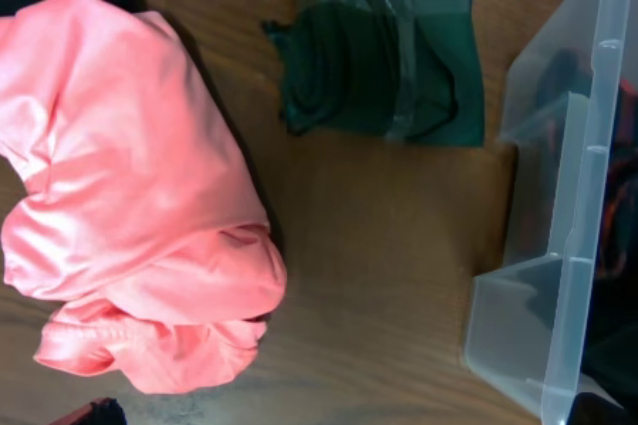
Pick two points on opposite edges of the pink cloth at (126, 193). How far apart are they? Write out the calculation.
True span ≈ 13.1 cm
Opposite edges: (4, 221), (245, 167)
Span in the image = √((245 - 4)² + (221 - 167)²) = 247 px
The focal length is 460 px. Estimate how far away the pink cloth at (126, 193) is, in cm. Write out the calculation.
Depth = focal length · true span / span in the image = 460 · 13.1 / 247 = 24.4 cm
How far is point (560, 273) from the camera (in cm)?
19.9
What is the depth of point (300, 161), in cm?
31.6
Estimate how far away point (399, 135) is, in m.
0.298
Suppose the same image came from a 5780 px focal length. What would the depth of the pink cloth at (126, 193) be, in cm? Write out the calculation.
Depth = focal length · true span / span in the image = 5780 · 13.1 / 247 = 306.6 cm
